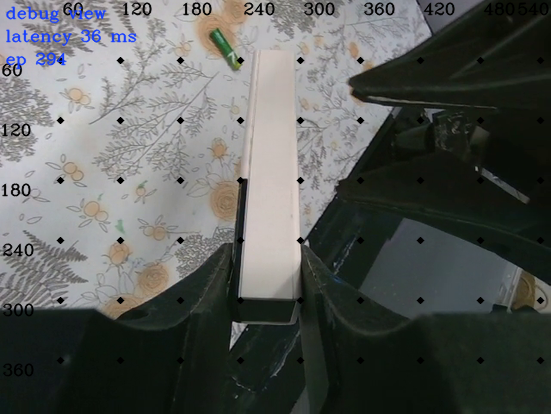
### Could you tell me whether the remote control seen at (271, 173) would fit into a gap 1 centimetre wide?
No

